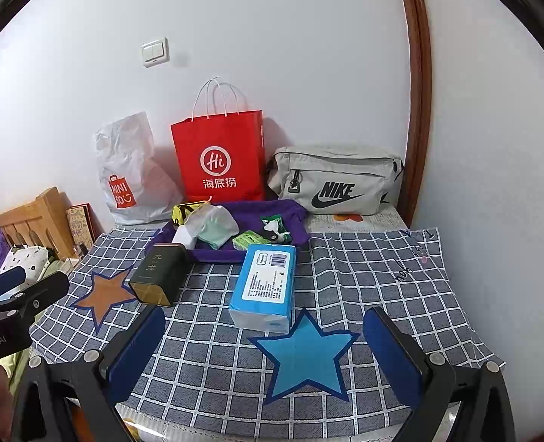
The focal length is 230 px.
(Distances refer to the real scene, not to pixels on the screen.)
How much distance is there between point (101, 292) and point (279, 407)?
1.450ft

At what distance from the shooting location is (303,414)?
22.1cm

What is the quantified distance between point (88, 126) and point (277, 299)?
898mm

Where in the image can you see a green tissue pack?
(248, 241)

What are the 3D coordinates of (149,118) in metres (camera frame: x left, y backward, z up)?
(0.394, -0.635, 0.345)

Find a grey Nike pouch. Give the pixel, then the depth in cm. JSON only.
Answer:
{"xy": [334, 182], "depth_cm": 59.0}

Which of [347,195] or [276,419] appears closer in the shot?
[276,419]

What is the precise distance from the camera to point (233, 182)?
62.8cm

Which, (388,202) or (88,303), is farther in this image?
(388,202)

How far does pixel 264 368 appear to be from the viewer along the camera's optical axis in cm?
28.7

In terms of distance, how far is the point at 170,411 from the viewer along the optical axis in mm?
216

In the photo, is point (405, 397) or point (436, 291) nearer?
point (405, 397)

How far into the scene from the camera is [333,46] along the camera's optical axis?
0.522m

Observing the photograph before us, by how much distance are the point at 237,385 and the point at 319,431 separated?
5.23 inches

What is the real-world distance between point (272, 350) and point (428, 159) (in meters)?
0.697

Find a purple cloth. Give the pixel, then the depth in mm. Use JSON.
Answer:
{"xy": [286, 214], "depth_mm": 608}

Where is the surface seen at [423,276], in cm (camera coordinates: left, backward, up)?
(-31.8, -40.5, -11.0)

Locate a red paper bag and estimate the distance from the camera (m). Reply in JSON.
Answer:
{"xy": [220, 159], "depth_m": 0.593}

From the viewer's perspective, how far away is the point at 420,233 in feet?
1.754

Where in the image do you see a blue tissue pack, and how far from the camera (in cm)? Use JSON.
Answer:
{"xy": [265, 286], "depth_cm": 35.3}

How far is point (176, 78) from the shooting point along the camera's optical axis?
0.574m

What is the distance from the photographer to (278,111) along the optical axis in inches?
25.13

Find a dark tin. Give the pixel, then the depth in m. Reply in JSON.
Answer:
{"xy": [159, 271], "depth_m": 0.381}
